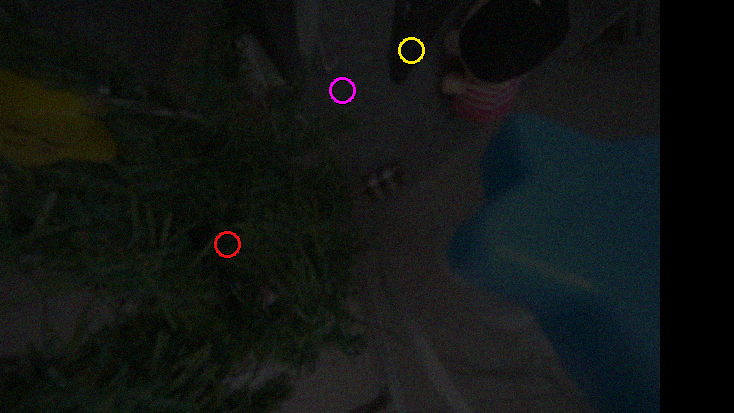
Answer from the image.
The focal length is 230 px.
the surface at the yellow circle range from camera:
7.3 cm
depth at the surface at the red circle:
12.4 cm
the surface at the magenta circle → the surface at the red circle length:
28.8 cm
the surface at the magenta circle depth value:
34.2 cm
